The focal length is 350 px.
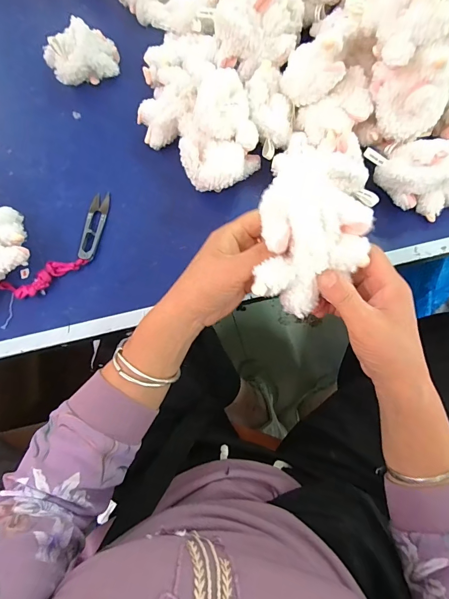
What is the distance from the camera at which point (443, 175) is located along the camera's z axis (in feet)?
1.338

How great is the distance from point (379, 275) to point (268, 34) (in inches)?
15.18

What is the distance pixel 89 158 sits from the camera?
19.72 inches

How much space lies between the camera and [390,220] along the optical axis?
1.468ft

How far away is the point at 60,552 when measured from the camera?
0.283 meters

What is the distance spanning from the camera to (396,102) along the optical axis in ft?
1.331

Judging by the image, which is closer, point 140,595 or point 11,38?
point 140,595

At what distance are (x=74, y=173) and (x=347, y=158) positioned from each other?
14.39 inches

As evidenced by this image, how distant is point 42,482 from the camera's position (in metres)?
0.300

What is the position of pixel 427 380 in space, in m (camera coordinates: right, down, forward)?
(0.174, 0.070, 0.299)

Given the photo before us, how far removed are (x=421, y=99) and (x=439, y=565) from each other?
0.453 meters

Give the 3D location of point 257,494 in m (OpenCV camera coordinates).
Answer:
(0.037, 0.216, 0.387)

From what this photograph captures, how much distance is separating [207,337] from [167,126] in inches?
14.28

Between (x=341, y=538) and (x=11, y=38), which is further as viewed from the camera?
(x=11, y=38)

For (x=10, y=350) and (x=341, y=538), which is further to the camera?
(x=10, y=350)

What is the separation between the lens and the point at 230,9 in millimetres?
460

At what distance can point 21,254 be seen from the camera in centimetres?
39.7

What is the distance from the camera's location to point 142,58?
537 millimetres

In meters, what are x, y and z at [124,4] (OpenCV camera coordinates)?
(-0.170, -0.502, 0.596)

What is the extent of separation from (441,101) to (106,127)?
1.431ft

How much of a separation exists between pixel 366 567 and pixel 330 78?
511 millimetres

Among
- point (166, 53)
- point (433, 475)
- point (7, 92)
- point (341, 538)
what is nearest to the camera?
point (433, 475)

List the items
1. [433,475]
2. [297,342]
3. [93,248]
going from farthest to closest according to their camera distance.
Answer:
[297,342] > [93,248] > [433,475]
